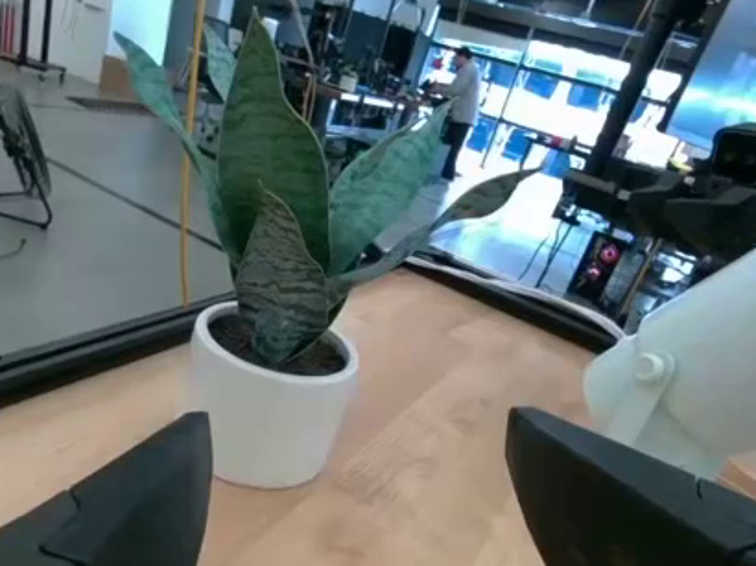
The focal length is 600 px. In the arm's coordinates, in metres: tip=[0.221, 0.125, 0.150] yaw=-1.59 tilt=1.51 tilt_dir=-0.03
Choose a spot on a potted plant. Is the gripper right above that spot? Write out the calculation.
Potted plant: pixel (268, 336)
Going straight down, the gripper lands: below the picture
Error right in the picture ≈ -0.009 m
Error up in the picture ≈ 0.196 m
Picture right, in the arm's axes = (cos(yaw), sin(yaw)) = (cos(-1.59), sin(-1.59)) = (-0.019, -1.000)
Picture up, in the arm's axes = (-sin(yaw), cos(yaw)) = (1.000, -0.019)
Move = error right × picture right + error up × picture up = -0.009 × (-0.019, -1.000) + 0.196 × (1.000, -0.019) = (0.196, 0.005) m
New position = tip + move = (0.221, 0.125) + (0.196, 0.005) = (0.417, 0.130) m
Length of the move = √(0.196² + 0.005²) = 0.196 m
Lined up (within 0.02 m)? 0.196 ≥ 0.02, so no
